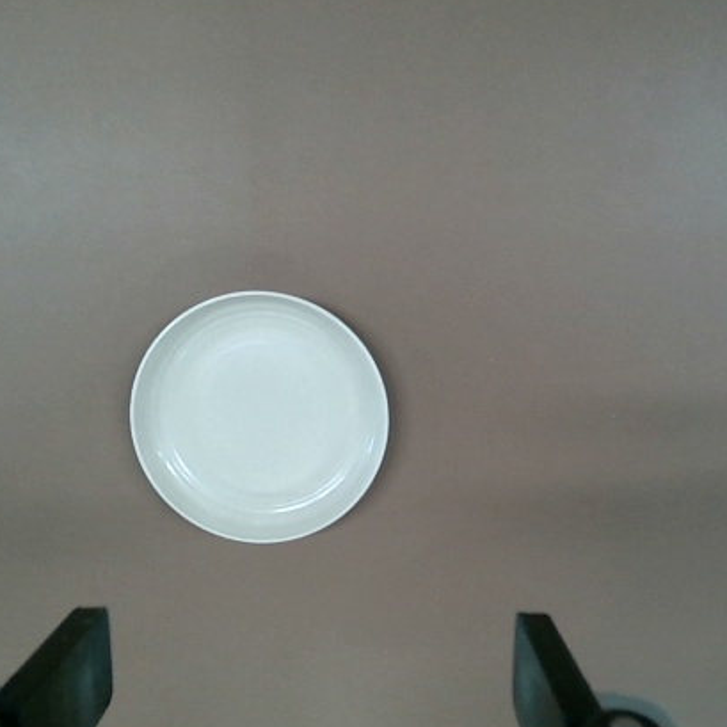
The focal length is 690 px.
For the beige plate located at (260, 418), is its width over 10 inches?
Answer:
No
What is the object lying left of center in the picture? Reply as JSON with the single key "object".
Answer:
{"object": "plate"}
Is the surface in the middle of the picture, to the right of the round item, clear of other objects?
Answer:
Yes, that part of the surface is clear.
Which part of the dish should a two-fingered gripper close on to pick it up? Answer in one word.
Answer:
Rim
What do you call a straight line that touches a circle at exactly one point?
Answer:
A tangent
